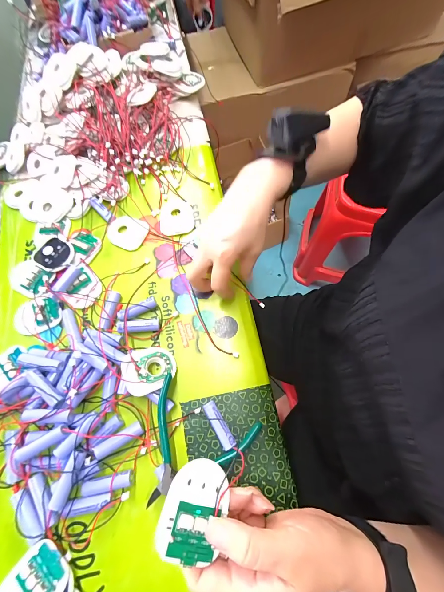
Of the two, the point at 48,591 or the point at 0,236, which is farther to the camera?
the point at 0,236

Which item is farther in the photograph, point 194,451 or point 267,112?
point 267,112

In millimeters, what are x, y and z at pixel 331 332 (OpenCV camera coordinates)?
(135, 45, 322)

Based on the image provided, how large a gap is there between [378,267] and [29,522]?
15.94 inches

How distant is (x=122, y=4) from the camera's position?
471 millimetres

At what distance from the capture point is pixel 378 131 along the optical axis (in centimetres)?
27.0

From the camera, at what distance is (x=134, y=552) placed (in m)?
0.25

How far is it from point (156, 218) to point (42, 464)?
325 millimetres

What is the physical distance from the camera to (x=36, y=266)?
35.3 centimetres

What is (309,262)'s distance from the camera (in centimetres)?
100.6

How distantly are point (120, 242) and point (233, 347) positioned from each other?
0.720 feet

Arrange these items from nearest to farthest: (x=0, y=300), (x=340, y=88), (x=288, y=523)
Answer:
(x=288, y=523), (x=0, y=300), (x=340, y=88)

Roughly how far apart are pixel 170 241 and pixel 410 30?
114.6 cm

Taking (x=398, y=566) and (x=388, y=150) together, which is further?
(x=388, y=150)

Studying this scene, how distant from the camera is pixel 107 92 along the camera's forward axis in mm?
418

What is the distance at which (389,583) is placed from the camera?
0.18 meters

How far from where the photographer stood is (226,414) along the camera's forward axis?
28.8cm

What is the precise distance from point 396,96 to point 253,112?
877 millimetres

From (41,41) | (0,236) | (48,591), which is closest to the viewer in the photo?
(48,591)

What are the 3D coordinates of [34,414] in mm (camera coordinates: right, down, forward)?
(-197, 124, 274)

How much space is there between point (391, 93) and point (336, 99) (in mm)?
988

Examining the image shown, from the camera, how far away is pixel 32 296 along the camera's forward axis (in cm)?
34.6

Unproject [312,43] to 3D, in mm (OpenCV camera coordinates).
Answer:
(260, -727, 748)
